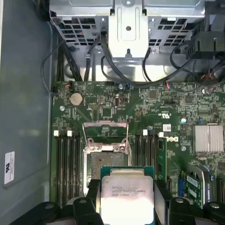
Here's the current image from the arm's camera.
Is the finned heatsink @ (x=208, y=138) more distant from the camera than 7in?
Yes.
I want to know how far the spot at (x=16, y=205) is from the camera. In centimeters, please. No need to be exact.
Close to 20cm.
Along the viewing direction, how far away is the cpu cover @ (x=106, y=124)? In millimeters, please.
I'd estimate 296mm.
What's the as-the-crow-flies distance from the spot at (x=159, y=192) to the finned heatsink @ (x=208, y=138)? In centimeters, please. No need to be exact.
approx 19cm
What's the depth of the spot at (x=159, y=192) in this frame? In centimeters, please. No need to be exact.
Depth: 13cm.
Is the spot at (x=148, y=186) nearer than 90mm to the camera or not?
No.
